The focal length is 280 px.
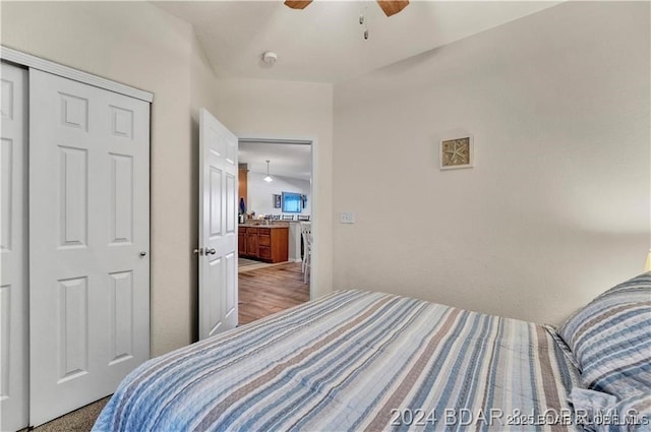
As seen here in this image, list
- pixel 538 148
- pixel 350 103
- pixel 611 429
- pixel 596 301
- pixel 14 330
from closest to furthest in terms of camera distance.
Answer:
pixel 611 429 < pixel 596 301 < pixel 14 330 < pixel 538 148 < pixel 350 103

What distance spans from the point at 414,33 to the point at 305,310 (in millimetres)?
2070

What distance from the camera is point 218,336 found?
112 centimetres

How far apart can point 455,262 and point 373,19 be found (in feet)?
6.05

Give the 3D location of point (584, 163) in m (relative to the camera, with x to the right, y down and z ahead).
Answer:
(1.56, -0.32, 1.70)

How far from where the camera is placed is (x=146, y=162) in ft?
5.98

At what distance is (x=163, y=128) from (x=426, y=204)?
79.8 inches

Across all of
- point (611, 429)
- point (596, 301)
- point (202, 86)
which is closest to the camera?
point (611, 429)

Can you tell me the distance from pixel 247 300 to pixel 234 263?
125cm

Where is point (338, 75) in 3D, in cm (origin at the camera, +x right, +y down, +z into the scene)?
(12, -133, 267)

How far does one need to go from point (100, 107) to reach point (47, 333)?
129 centimetres

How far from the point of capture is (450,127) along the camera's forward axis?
86.2 inches

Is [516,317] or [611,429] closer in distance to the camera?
[611,429]

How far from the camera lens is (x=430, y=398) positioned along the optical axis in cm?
79

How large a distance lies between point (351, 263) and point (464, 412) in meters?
2.00

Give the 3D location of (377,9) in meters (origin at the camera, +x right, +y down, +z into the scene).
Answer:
(0.34, -1.33, 1.81)

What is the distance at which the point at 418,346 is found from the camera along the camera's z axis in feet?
3.62

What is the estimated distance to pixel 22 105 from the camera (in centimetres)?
144

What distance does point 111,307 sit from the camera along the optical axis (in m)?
1.70

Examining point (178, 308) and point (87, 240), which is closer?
point (87, 240)

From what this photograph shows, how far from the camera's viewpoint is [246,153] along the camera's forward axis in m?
5.93

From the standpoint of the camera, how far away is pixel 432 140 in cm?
227

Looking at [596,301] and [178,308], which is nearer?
[596,301]
